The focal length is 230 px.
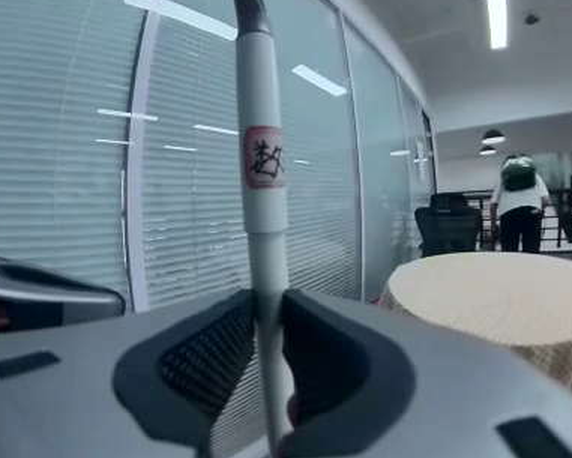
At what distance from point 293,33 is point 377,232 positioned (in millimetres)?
1270

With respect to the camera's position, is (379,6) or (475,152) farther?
(475,152)

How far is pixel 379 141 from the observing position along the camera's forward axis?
148.9cm

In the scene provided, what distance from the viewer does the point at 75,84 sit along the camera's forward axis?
0.326 metres

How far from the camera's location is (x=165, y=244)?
0.544 m

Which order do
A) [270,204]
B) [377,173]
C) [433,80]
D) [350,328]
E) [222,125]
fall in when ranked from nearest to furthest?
[350,328]
[270,204]
[222,125]
[377,173]
[433,80]

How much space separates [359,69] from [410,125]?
51.12 inches

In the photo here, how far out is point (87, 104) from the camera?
359 mm

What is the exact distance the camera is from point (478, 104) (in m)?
2.634

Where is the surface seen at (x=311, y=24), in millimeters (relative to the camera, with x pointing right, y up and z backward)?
(154, 1053, -883)

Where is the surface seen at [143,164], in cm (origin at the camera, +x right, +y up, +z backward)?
(-34.6, 14.4, -47.3)

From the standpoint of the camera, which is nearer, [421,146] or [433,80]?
[421,146]

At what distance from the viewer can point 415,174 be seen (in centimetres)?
224.1

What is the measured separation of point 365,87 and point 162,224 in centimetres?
154.0

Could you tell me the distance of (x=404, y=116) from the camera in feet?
6.685

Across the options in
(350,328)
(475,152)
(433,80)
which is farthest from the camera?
(475,152)

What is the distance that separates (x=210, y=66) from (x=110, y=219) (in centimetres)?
52.4

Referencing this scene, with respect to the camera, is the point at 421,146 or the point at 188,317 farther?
the point at 421,146

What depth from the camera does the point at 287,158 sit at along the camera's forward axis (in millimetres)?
829

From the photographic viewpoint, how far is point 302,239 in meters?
0.930

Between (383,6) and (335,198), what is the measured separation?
2.664 m

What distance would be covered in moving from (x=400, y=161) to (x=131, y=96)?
202.9 cm

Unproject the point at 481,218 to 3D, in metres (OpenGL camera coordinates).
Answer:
(1.446, 0.007, -1.426)
